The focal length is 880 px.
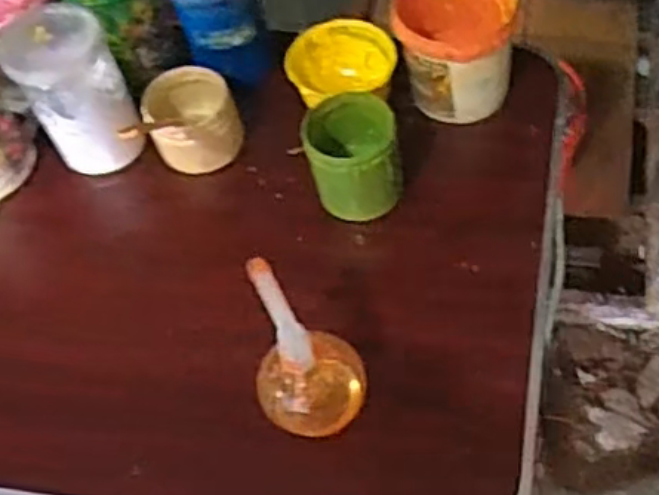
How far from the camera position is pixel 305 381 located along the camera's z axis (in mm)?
735

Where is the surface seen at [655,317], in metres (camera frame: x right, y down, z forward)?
(0.529, 0.114, 1.381)

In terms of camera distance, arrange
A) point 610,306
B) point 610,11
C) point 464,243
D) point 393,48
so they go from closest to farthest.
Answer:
point 464,243 < point 393,48 < point 610,306 < point 610,11

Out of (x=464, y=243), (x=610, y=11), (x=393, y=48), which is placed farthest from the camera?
(x=610, y=11)

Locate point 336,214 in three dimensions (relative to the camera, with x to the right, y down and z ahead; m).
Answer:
(0.008, -0.034, 0.906)

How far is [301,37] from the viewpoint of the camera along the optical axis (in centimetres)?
97.4

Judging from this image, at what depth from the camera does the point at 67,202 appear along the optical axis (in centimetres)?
96.5

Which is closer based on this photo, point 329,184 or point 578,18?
point 329,184

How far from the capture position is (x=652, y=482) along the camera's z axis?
1380 millimetres

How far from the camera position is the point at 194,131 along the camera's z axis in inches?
36.13

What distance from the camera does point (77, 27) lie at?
90.0 centimetres

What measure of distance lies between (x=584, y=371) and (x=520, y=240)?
2.402 ft

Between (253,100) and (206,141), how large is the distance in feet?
0.367

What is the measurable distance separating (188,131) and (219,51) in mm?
107

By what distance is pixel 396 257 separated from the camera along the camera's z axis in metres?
0.876

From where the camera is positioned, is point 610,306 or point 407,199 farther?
point 610,306

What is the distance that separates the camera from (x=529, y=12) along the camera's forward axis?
181.6 cm

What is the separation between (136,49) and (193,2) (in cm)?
9.1

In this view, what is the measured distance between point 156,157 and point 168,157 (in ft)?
0.133

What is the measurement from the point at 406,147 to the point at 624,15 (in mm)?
1015

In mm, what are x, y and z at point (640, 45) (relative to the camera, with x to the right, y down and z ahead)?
(624, -408, 1718)

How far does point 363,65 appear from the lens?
38.79 inches

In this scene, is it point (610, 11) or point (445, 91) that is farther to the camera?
point (610, 11)
